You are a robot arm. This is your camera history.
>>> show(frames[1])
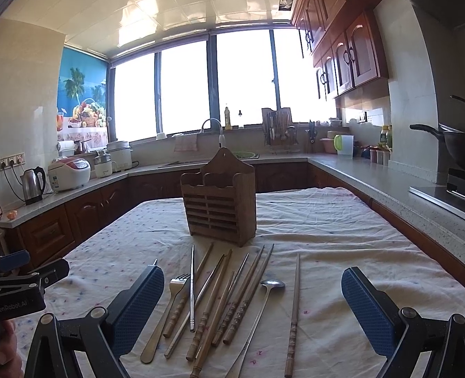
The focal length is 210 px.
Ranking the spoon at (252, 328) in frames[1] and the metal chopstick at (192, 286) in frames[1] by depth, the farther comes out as the metal chopstick.
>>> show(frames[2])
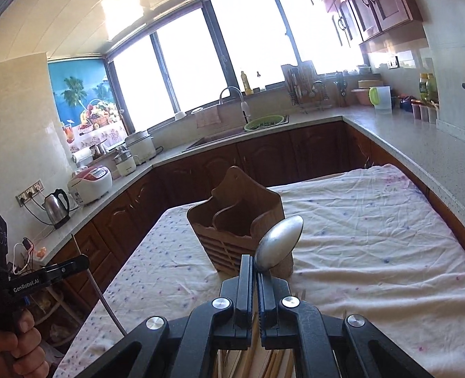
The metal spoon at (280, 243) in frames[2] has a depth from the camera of 10.7 centimetres.
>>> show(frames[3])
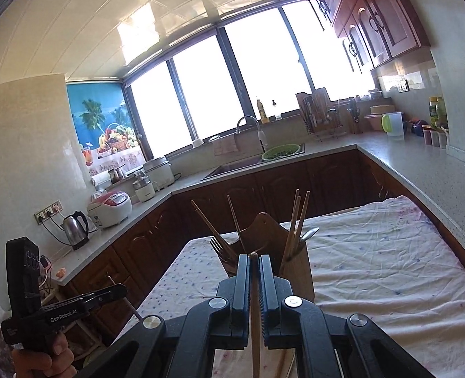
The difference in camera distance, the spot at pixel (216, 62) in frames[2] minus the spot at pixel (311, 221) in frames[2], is 141.7 centimetres.
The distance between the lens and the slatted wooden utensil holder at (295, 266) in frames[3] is 28.9 centimetres.
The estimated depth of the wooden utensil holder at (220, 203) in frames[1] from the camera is 40.4 centimetres.
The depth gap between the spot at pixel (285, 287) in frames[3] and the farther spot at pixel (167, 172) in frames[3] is 196.1 centimetres.
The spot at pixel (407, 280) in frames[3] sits 26.7 centimetres from the camera.
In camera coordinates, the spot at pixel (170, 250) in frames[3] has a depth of 152.7 centimetres.
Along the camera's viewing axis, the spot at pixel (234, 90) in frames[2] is 181.7 centimetres out.
